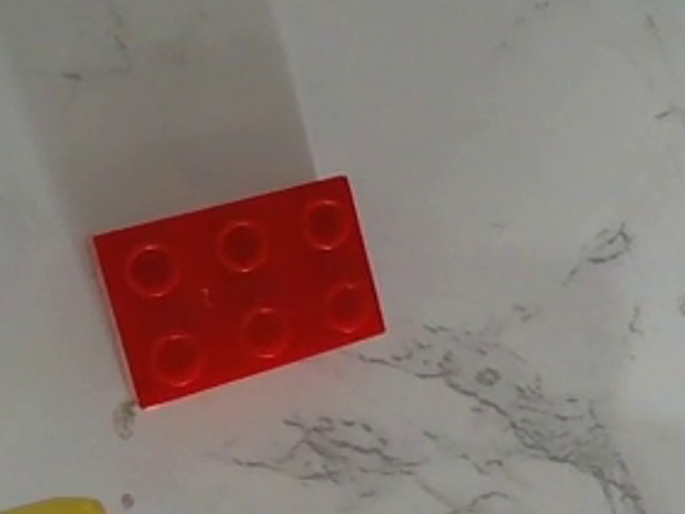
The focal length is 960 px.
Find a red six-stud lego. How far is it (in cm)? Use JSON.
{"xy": [238, 285], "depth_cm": 17.2}
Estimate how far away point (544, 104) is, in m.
0.22
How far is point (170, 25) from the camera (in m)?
0.19
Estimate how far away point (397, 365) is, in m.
0.21
